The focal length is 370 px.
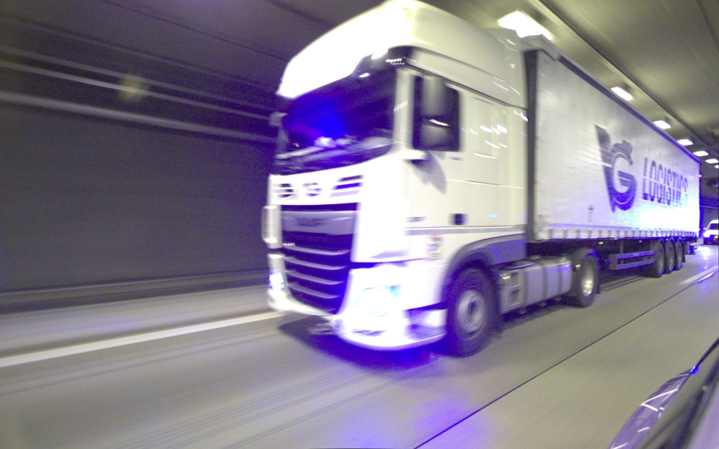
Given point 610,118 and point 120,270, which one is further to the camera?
point 120,270

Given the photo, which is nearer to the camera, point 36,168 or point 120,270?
point 36,168

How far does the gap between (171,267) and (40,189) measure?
276 cm

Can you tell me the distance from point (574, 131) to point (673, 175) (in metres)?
7.35

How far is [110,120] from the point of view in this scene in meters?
7.78

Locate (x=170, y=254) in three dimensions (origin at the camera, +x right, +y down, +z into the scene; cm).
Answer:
(-418, 75, 845)

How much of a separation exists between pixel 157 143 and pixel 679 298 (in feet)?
36.9

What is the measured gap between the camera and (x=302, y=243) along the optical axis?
5.14 m

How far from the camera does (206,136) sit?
9046 mm

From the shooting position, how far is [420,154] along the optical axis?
370 cm

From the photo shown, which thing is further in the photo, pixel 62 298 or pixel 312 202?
pixel 62 298

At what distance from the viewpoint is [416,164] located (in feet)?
12.2

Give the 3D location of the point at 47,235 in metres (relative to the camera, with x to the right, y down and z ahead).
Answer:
(-5.85, 0.28, 7.08)

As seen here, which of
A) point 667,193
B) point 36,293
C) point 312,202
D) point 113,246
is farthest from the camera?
point 667,193

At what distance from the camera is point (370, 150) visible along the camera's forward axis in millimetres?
4178

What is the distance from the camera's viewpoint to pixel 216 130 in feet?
29.2

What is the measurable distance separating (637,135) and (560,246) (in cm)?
372

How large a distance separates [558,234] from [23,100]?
9.36 m

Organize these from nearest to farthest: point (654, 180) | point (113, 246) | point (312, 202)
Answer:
1. point (312, 202)
2. point (113, 246)
3. point (654, 180)

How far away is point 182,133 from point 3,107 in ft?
9.99

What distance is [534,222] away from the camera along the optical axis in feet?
17.3

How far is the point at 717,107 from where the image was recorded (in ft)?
39.2

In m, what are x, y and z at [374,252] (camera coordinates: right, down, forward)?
(0.21, 0.33, 3.93)
